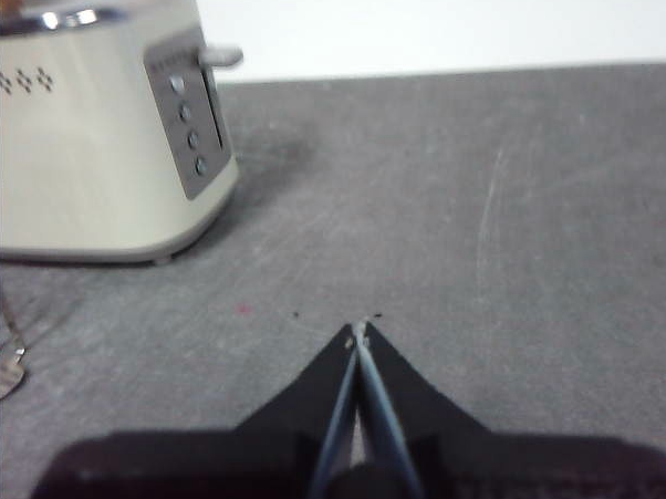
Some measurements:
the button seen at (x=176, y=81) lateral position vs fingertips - 12.5 cm left.
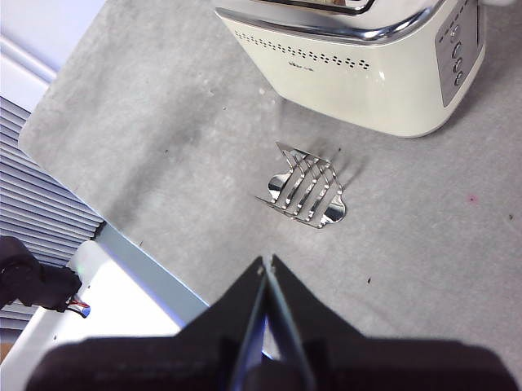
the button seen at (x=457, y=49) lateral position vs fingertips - 16.6 cm right.
